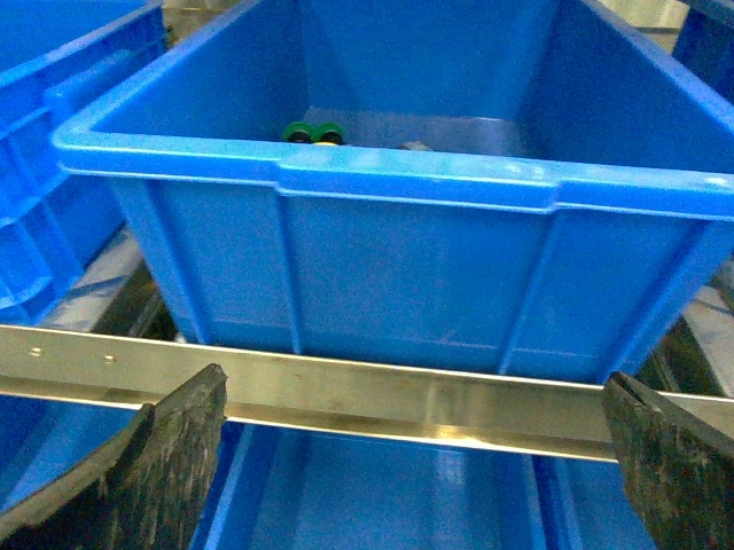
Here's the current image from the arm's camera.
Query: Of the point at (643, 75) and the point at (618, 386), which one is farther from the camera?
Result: the point at (643, 75)
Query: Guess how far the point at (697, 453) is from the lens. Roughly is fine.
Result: 8 cm
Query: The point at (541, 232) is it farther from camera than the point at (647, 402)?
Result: yep
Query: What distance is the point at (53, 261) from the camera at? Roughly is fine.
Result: 33 cm
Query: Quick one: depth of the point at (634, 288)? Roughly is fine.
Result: 23 cm
